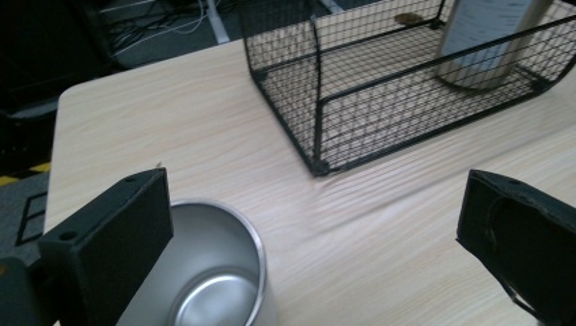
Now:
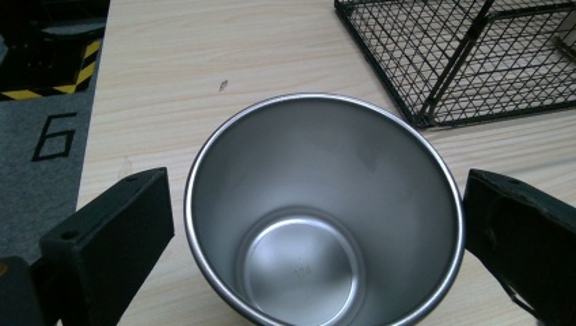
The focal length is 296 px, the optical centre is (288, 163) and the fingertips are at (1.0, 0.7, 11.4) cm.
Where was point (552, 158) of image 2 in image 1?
[429, 180]
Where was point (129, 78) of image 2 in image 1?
[78, 176]
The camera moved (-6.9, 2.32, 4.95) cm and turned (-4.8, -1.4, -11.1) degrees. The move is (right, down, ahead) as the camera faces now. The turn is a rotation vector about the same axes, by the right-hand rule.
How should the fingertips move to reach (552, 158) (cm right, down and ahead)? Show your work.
Same point in image 1: (429, 180)
Lens distortion: small
Without the rotation = (429, 180) rotated by (4.8, 1.4, 11.1) degrees = (434, 183)
Parallax in x = 434 − 552 = -118 px
Pixels from centre = 434 − 288 = 146 px
Depth = (focal length × move right − pixels from centre × move ahead) / parallax = (296 × (-6.9) − 146 × 4.95) / (-118) = (-2042.4 − 722.7) / (-118) = -2765.1 / (-118) = 23.4 cm
Right of the camera ≈ 21.1 cm
Down from the camera ≈ -0.4 cm
Offset = (right, down, depth) − fingertips = (21.1, -0.4, 23.4) − (1.0, 0.7, 11.4) = (20.1, -1.1, 12.0) cm
Would the fingertips close on that exact spot? no
